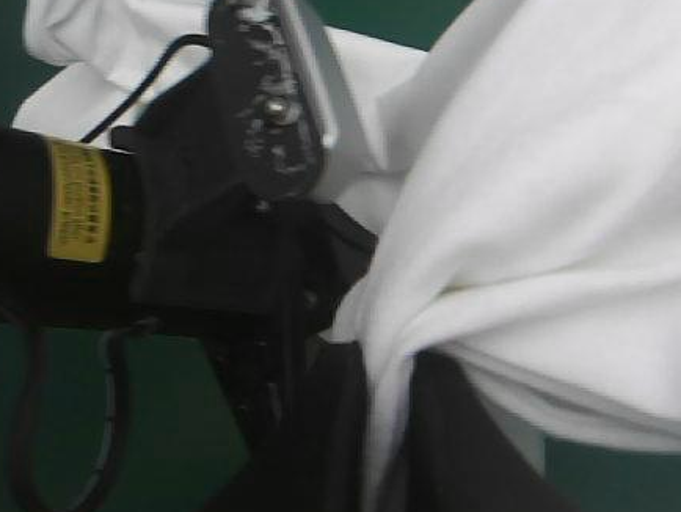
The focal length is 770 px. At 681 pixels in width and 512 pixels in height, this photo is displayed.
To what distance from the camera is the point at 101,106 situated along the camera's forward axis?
377 mm

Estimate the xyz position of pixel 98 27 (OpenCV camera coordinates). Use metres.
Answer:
(-0.113, -0.107, 0.363)

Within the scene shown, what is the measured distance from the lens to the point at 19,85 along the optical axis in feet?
1.643

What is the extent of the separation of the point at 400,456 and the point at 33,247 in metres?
0.115

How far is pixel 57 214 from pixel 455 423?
12.9 centimetres

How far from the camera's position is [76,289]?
0.647 feet

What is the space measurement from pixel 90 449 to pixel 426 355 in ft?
1.123

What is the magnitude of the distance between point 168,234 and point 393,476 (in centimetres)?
10.4

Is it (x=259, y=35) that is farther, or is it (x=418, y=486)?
(x=259, y=35)

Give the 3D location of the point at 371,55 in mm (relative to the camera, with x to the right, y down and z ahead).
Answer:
(14, -89, 339)

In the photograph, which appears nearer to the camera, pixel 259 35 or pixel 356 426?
pixel 356 426

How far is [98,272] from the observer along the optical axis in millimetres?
197

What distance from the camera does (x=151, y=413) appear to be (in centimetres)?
40.0

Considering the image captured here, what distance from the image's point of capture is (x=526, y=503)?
0.256 feet

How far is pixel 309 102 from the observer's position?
0.159 metres

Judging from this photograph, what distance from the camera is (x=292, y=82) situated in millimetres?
161

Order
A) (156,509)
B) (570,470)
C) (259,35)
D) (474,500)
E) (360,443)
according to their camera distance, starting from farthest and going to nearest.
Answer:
(156,509) > (570,470) > (259,35) > (360,443) > (474,500)

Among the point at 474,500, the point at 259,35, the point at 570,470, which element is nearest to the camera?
the point at 474,500

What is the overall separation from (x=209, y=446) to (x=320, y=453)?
0.307 meters

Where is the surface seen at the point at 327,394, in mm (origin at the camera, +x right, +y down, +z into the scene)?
(-2, 18, 101)

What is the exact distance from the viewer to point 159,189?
0.199m

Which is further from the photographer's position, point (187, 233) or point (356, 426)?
point (187, 233)

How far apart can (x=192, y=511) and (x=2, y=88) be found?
11.87 inches
